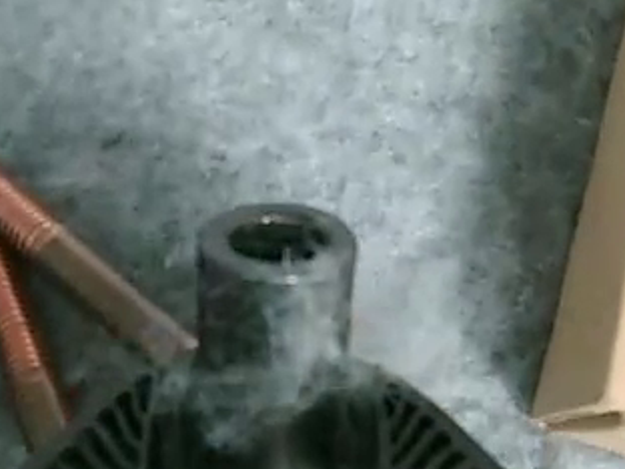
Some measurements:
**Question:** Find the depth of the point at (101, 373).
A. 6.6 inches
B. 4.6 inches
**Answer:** A.

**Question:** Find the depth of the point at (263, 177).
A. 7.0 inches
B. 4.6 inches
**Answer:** A.

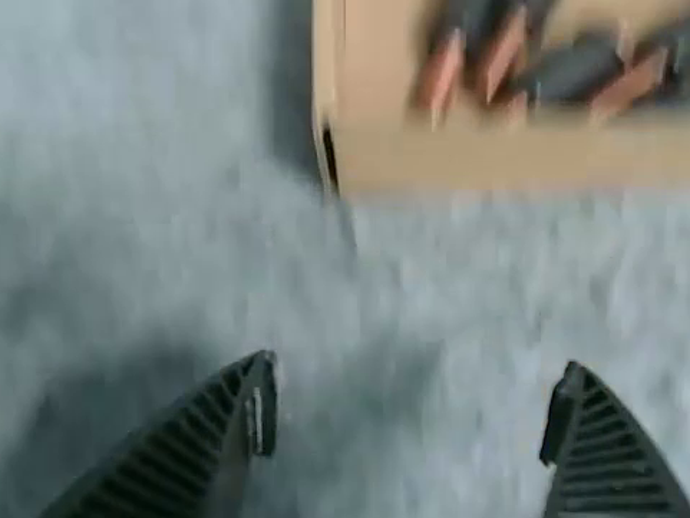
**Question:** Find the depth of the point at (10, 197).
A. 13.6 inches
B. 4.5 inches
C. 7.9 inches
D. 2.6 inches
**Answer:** C.

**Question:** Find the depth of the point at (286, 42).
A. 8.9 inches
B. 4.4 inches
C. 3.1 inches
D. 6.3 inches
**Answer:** A.

